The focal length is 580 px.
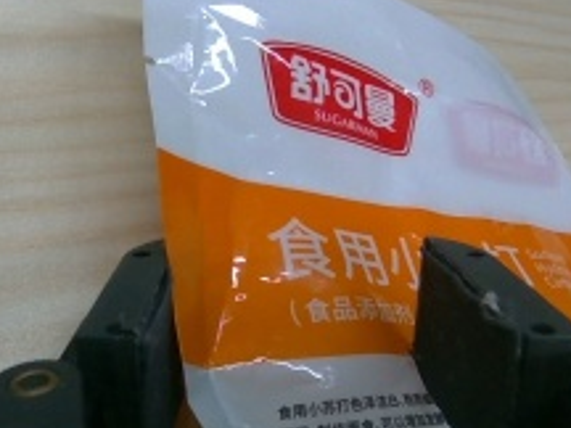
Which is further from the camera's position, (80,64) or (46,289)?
(80,64)

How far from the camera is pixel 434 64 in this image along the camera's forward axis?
0.162 m

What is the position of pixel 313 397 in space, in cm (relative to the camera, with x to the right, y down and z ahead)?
(0.4, 2.7, 8.3)

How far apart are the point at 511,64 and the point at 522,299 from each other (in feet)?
0.585

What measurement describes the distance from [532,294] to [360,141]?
0.165 feet

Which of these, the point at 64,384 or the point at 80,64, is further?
the point at 80,64

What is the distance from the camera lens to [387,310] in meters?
0.097

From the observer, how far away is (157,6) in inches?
4.43

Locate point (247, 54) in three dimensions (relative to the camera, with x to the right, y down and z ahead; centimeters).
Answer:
(-0.8, -3.1, 11.3)

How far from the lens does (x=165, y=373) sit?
0.077m

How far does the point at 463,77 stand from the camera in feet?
0.548

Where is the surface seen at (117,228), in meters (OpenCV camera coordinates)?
(-0.036, 0.003, 0.121)

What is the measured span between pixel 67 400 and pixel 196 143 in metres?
0.049

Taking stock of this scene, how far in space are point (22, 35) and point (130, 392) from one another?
3.98 inches

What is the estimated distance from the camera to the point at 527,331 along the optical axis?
0.229 ft

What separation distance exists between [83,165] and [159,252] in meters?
0.045

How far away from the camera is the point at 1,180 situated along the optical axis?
0.114 meters

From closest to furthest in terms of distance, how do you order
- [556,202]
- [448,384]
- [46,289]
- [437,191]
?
[448,384]
[46,289]
[437,191]
[556,202]

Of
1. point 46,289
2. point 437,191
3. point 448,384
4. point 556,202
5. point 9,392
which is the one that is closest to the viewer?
point 9,392

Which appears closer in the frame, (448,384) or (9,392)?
(9,392)

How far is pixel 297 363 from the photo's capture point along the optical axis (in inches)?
3.35

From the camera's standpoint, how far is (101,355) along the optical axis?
0.067m

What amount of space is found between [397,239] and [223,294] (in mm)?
39
